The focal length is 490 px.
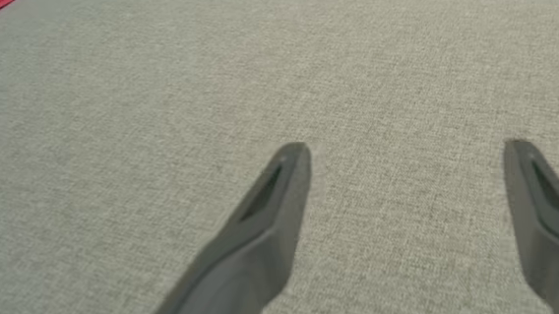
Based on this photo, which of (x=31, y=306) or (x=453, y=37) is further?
(x=453, y=37)

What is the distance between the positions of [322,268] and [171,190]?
0.081 metres

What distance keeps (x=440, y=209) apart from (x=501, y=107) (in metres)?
0.068

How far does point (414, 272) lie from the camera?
167mm

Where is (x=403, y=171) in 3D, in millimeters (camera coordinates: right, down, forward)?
(52, 7, 199)

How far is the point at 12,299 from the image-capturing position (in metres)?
0.209

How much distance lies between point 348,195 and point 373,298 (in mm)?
46

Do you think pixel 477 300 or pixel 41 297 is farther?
pixel 41 297

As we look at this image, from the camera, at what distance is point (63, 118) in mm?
289

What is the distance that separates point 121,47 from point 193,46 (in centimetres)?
5.2

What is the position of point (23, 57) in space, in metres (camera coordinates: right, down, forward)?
(-0.167, -0.067, 0.360)

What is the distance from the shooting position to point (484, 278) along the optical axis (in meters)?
0.158

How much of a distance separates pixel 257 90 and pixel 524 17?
17.0cm

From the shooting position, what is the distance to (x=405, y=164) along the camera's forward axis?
0.202m

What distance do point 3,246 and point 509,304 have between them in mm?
202

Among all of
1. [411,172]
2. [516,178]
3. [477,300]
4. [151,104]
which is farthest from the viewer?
[151,104]

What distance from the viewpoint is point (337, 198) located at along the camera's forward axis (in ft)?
0.654

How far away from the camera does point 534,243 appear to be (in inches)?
3.14

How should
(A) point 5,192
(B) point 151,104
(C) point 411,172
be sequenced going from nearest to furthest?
1. (C) point 411,172
2. (A) point 5,192
3. (B) point 151,104

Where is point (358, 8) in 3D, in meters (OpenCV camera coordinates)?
(0.053, -0.101, 0.323)

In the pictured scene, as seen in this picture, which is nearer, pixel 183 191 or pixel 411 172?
pixel 411 172

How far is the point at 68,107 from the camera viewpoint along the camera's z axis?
0.296 meters

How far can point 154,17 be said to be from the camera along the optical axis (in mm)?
369
